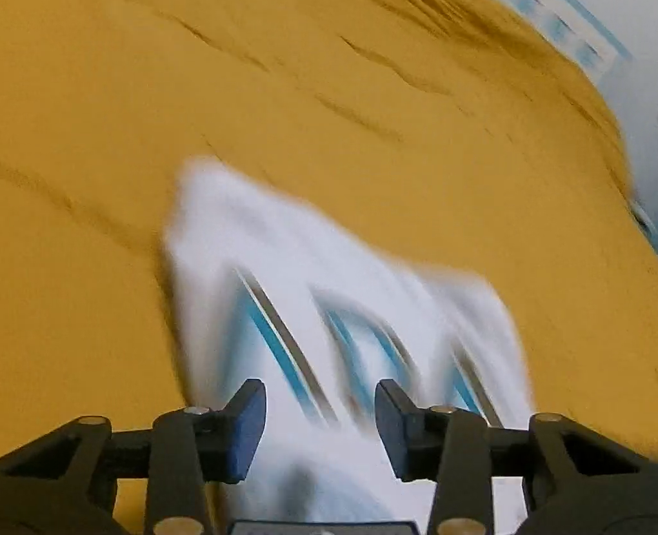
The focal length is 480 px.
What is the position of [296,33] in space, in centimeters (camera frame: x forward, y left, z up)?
(64.2, 4.7, 33.8)

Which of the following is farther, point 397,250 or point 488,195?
point 488,195

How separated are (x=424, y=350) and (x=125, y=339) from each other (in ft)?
0.63

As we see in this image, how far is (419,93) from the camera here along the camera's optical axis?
762 mm

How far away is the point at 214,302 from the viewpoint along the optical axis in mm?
251

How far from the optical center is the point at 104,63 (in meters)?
0.36

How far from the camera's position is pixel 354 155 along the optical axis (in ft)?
1.57

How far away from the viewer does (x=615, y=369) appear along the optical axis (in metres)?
0.50

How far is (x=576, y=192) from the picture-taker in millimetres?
890

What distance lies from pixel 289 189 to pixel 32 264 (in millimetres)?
214

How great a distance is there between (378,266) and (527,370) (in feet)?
0.58

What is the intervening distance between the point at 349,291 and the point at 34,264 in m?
0.19

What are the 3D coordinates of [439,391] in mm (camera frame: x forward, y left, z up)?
(300, -72, -80)

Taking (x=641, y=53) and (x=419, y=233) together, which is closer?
(x=419, y=233)

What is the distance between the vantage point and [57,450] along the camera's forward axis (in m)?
0.08

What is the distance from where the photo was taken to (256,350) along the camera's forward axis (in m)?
0.24

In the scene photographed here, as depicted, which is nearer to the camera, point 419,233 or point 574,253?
point 419,233

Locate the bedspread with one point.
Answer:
[61, 135]
